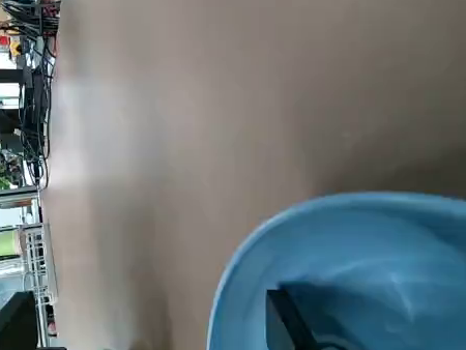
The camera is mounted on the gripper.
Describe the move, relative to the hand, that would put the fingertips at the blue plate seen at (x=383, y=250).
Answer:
Estimate: 6.6 centimeters to the right, 3.4 centimeters up and 4.2 centimeters back.
